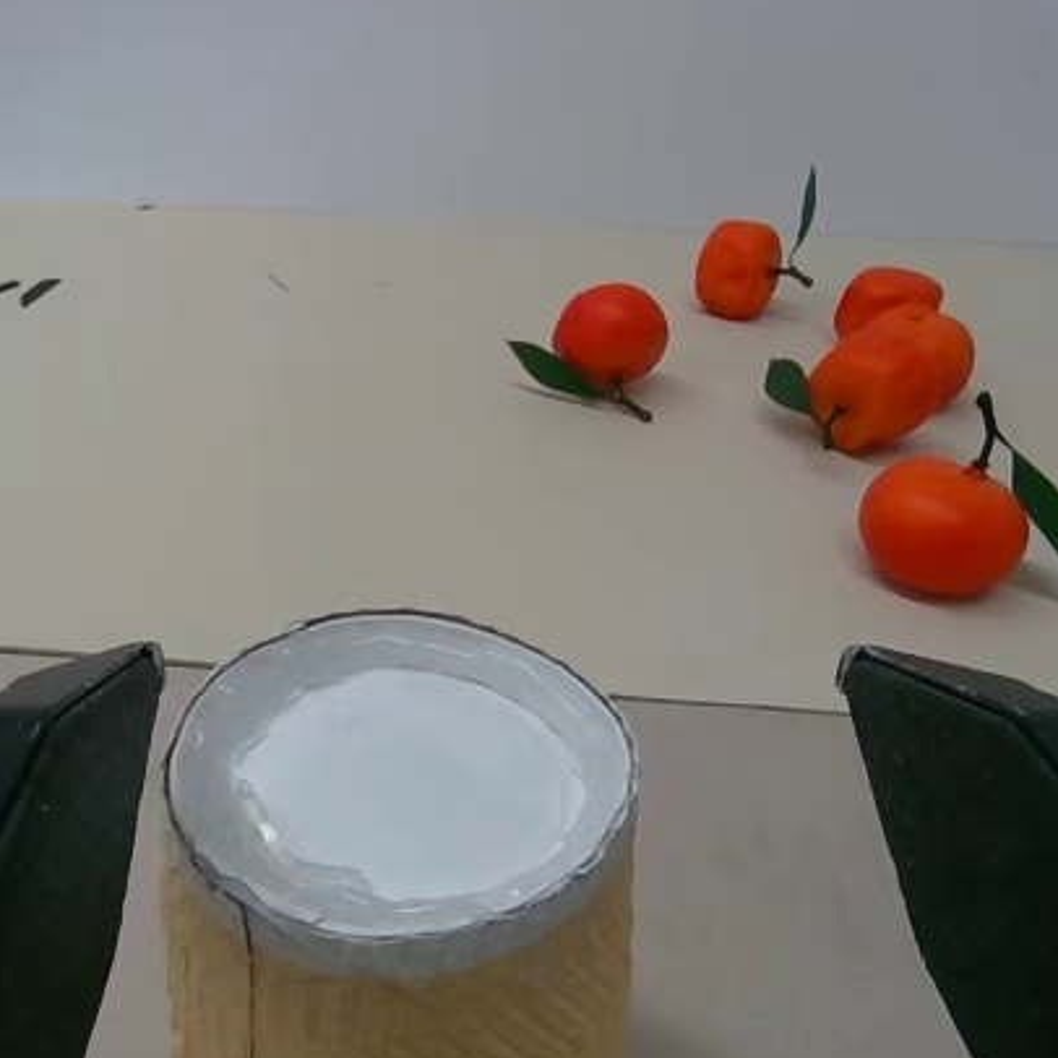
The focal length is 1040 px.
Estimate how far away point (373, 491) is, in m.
0.330
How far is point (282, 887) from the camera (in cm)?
9.6
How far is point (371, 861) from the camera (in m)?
0.099
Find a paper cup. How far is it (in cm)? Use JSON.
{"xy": [397, 939], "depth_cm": 9.2}
